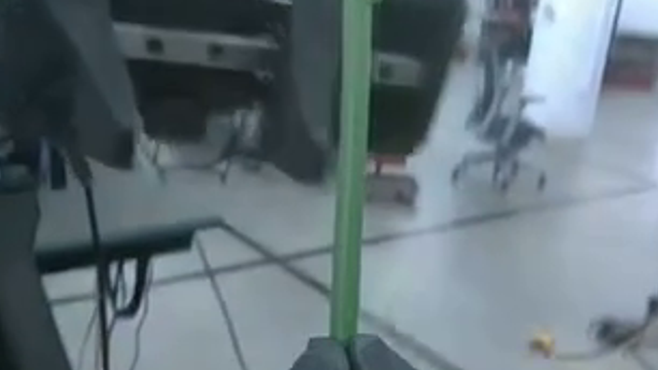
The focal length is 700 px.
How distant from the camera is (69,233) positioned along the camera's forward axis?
0.98 meters

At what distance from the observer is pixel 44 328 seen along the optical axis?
0.50 meters

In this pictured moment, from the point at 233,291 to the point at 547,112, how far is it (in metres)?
2.94

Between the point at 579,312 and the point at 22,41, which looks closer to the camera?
the point at 22,41

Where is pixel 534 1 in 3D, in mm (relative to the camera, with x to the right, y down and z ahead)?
(1397, -1252, 5029)

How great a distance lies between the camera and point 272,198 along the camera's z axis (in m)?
4.28

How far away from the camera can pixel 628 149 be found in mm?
5673

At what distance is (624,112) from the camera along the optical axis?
5.64m

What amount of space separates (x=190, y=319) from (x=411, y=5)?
2661 millimetres

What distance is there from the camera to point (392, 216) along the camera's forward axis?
415.3cm

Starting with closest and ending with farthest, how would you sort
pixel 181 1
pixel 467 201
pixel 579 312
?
pixel 181 1, pixel 579 312, pixel 467 201

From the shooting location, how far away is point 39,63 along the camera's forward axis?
201 millimetres

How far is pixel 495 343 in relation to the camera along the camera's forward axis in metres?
2.84

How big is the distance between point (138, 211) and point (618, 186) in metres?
4.66

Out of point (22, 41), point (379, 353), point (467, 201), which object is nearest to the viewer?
point (379, 353)

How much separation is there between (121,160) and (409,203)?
4.25 m

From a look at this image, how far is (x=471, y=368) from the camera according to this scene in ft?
8.59

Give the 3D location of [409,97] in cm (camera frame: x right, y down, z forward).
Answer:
(2.9, -3.2, 26.8)

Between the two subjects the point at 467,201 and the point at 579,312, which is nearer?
the point at 579,312

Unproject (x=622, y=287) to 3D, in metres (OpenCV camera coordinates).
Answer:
(1.413, 0.501, 3.458)

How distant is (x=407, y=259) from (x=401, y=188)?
110.6 cm

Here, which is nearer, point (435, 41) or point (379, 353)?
point (379, 353)

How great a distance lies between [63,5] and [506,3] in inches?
205.07
